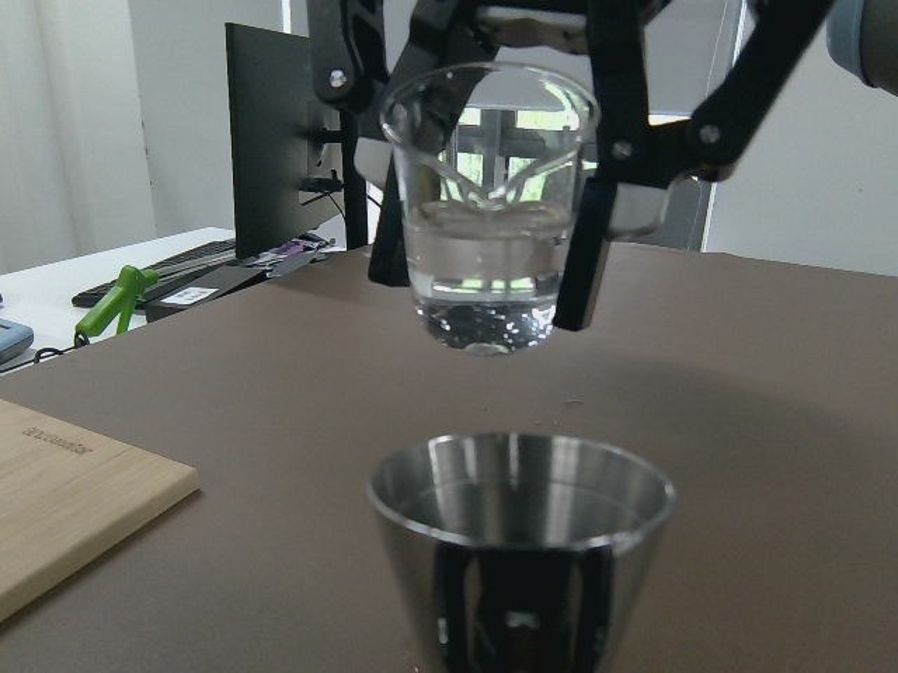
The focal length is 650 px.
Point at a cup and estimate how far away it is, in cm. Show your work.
Pixel: (487, 136)
Edges: (441, 341), (499, 63)
Span in the image = √((499 - 441)² + (341 - 63)²) = 284 px
Physical span ≈ 6.6 cm
Distance = focal length × physical span / span in the image = 650 × 6.6 / 284 = 15.1 cm
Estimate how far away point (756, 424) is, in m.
0.59
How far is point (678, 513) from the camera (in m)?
0.46
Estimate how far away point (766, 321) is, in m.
0.87
